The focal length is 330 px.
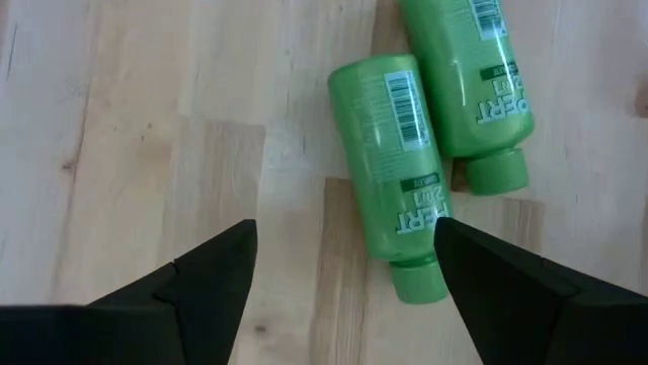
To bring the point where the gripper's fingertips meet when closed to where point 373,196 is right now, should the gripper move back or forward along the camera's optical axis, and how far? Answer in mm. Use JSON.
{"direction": "forward", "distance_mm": 23}

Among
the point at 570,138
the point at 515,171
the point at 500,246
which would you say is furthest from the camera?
the point at 570,138

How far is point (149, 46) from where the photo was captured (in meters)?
0.159

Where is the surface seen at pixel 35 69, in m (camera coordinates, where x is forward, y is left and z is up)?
(0.159, 0.139, 0.054)

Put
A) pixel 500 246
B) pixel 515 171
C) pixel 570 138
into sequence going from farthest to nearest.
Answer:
pixel 570 138, pixel 515 171, pixel 500 246

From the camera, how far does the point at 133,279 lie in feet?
0.517

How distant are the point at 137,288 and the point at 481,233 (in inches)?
3.35

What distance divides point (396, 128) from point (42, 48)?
174 millimetres

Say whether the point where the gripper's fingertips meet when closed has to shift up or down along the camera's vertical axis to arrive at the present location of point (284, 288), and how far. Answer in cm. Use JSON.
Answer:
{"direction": "down", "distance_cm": 3.2}

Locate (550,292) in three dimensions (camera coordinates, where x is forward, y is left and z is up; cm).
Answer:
(6.1, -4.3, -2.1)

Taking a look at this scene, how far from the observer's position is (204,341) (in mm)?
69

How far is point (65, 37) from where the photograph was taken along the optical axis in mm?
159

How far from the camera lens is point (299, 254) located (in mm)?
156

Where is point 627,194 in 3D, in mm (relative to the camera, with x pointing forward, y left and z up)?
(152, -142, -6)

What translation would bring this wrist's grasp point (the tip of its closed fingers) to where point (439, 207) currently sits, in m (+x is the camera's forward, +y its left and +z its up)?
(0.022, -0.036, 0.008)

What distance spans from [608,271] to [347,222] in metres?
0.123

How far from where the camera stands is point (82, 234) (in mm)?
158

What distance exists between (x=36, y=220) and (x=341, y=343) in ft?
0.520

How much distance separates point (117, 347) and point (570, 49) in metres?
0.199

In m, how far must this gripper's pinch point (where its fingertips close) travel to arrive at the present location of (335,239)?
0.048

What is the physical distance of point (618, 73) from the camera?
0.500ft

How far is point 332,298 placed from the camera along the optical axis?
0.509 feet

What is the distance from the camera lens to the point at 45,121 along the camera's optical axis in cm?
15.9

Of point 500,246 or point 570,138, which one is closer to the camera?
point 500,246

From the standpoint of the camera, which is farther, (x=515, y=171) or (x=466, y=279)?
(x=515, y=171)

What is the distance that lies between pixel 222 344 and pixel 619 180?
182mm
